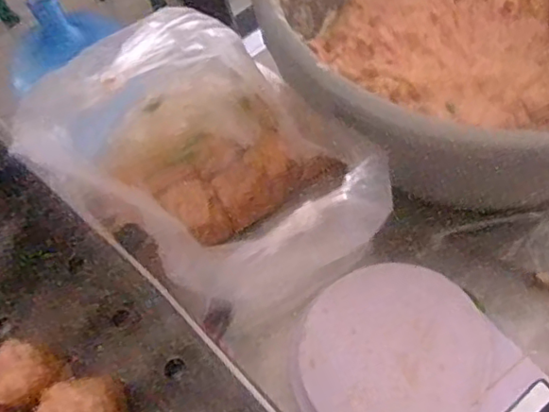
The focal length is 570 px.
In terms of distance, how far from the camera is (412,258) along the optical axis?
1.549 feet

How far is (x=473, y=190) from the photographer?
48.7 cm

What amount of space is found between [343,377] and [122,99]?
297 millimetres

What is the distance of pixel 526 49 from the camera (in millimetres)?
464

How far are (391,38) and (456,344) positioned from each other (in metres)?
0.282

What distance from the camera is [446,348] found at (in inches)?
15.39

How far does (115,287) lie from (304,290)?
150mm

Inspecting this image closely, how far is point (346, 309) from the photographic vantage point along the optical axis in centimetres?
41.5

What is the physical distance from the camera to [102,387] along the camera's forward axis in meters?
0.412

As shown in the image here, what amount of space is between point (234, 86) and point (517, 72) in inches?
9.10

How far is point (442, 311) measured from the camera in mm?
403

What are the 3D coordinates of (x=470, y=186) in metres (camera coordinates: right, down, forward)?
(0.175, -0.017, 0.487)

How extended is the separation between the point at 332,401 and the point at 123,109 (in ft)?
0.987

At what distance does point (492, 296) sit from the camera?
1.432ft

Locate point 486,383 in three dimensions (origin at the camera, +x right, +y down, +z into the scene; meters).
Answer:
(0.151, 0.127, 0.378)

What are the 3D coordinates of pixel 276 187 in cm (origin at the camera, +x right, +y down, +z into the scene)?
(0.6, -1.4, 50.0)

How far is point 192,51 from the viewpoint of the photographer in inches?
15.40

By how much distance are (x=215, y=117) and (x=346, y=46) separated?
134 mm
